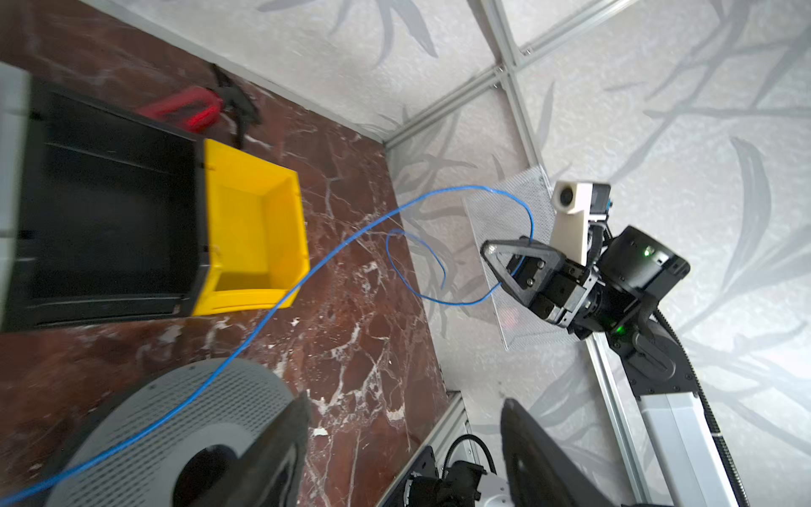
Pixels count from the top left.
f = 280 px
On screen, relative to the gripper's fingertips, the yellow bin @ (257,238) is higher.
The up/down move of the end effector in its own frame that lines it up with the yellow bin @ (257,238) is 3.3 inches down.
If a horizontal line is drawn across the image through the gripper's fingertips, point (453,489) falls below it.
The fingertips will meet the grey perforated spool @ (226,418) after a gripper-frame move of 6.7 inches left, 6.8 inches down and 4.8 inches forward.
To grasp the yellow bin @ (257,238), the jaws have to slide left.
